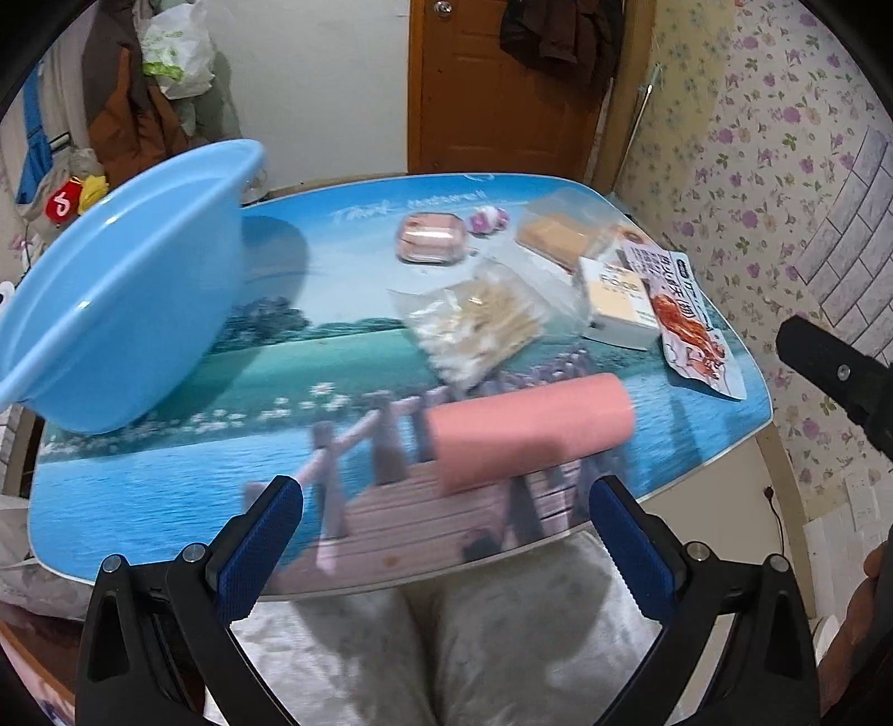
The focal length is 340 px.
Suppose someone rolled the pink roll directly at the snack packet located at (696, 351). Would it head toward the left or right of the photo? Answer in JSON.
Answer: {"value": "right"}
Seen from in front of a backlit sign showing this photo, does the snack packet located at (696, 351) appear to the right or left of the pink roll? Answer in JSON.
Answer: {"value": "right"}
